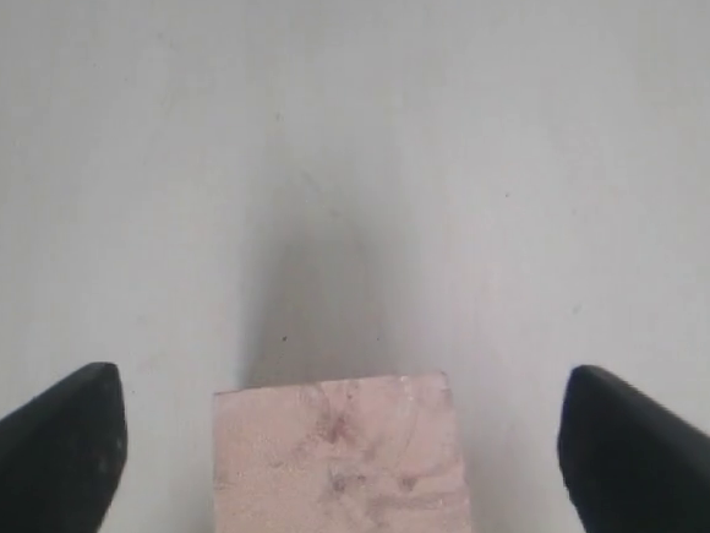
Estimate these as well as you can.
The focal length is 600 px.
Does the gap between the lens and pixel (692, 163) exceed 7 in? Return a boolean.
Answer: true
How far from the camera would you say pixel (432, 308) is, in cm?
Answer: 30
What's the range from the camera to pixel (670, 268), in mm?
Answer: 318
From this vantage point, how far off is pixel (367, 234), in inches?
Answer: 12
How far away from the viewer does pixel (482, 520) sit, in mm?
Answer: 269
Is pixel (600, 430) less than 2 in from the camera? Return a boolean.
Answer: false
